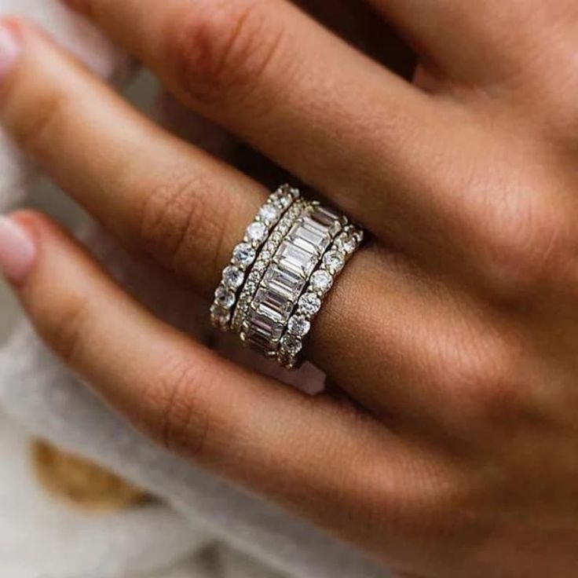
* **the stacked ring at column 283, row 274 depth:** 18.2 cm
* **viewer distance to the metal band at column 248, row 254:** 18.3 cm
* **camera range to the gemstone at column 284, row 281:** 18.2 cm
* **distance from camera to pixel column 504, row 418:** 18.7 cm
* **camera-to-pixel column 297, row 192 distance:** 18.5 cm
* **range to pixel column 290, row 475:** 19.1 cm
